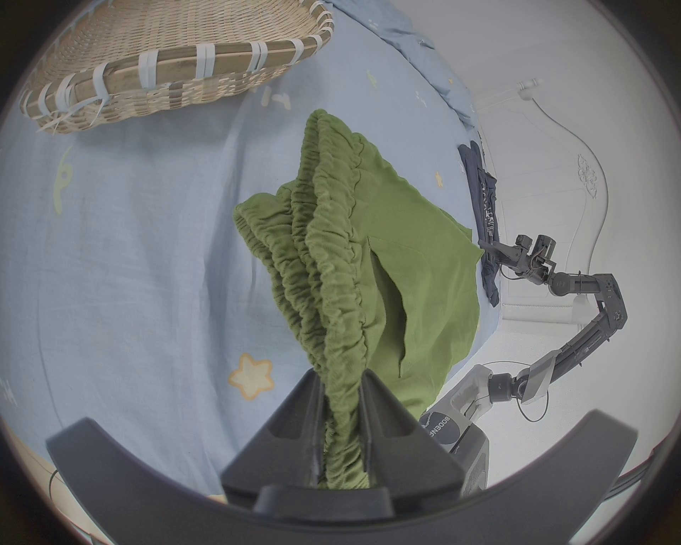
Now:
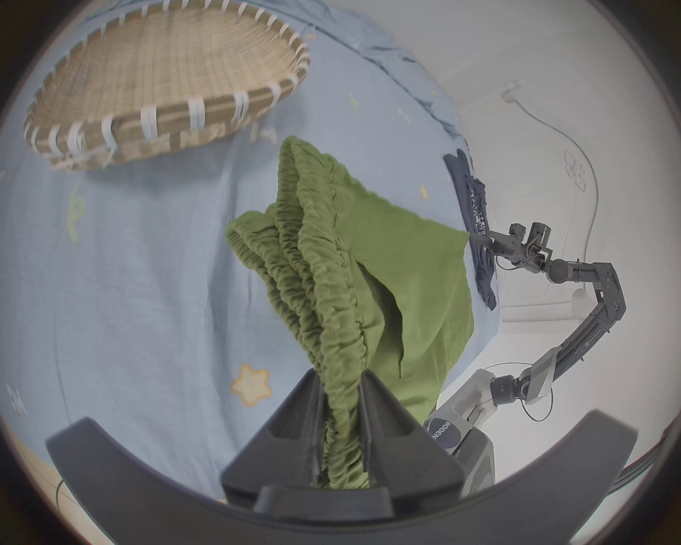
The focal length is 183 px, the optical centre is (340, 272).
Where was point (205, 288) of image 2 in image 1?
[202, 266]
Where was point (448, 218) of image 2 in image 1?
[460, 211]
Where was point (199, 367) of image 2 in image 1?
[193, 356]
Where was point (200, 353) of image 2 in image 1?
[194, 341]
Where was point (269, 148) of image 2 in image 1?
[282, 114]
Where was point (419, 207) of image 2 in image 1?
[433, 194]
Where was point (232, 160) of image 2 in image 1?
[240, 123]
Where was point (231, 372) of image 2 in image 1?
[229, 362]
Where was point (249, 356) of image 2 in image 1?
[250, 345]
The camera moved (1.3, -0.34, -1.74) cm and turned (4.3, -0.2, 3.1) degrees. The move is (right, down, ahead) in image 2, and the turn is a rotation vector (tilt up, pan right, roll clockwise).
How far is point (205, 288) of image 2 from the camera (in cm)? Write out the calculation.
Match in image 1: (202, 266)
Lens distortion: too large to triangulate
Depth ≈ 12.0 cm
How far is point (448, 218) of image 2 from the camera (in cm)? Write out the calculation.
Match in image 1: (460, 211)
Lens distortion: too large to triangulate
Depth ≈ 41.7 cm
